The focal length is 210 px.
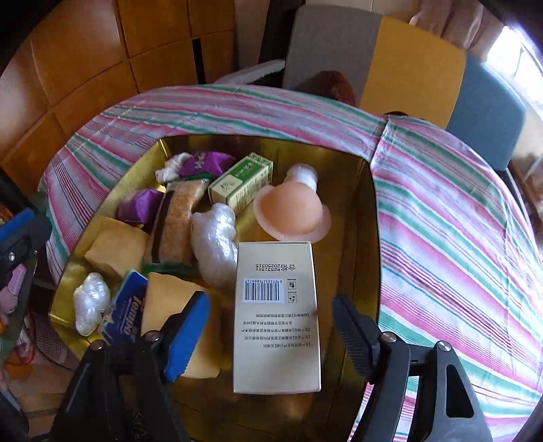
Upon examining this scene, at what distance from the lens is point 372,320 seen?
0.259 ft

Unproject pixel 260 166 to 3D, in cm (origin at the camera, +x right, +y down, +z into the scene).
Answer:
(-1.1, -7.6, 21.2)

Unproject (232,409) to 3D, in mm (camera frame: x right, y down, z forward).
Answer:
(-31, 142, 129)

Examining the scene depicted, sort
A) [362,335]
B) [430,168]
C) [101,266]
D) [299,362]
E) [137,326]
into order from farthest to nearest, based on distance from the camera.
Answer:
[430,168] > [101,266] > [137,326] > [299,362] > [362,335]

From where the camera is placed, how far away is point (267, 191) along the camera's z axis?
196 millimetres

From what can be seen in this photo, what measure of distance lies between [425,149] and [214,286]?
42.7 centimetres

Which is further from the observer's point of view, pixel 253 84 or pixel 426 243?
pixel 253 84

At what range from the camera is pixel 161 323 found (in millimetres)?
116

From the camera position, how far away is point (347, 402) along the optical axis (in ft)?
0.347

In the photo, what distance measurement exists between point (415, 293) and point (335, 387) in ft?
0.417

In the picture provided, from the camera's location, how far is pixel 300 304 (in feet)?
0.383

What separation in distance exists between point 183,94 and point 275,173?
45.9cm

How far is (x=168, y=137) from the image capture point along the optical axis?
24.0cm

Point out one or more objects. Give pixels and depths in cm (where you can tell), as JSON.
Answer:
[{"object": "striped tablecloth", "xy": [457, 238]}, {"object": "chair", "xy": [373, 51]}, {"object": "blue tissue pack", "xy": [127, 314], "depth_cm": 13.7}, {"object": "yellow sponge block", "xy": [176, 306], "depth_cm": 12.6}, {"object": "peach silicone cup", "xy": [291, 211], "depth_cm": 18.0}, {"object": "beige carton", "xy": [277, 316], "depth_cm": 11.3}]

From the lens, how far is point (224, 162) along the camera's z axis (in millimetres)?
223

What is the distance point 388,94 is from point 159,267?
92.8 cm

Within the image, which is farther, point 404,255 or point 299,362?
point 404,255

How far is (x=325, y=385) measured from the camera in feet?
0.450
